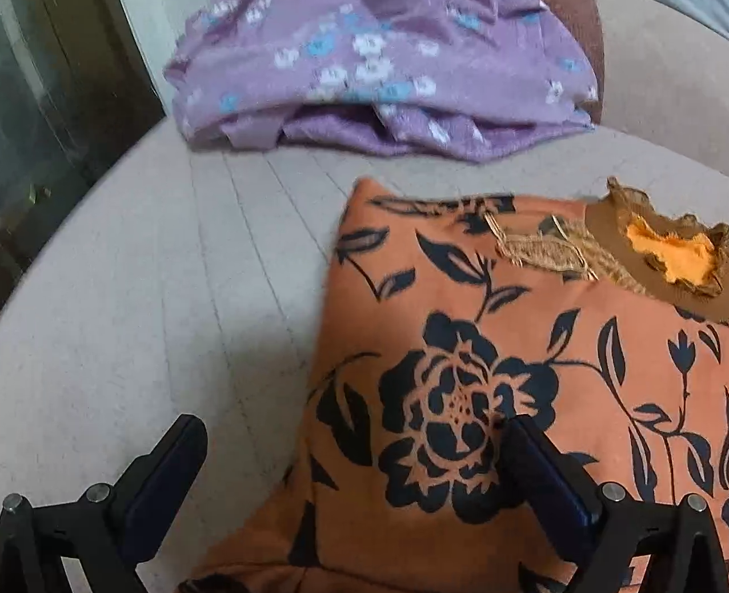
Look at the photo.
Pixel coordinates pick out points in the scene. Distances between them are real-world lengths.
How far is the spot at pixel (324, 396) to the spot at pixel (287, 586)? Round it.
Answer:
7 cm.
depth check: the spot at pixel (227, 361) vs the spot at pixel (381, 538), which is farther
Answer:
The spot at pixel (227, 361).
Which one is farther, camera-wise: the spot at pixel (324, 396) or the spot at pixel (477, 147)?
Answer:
The spot at pixel (477, 147).
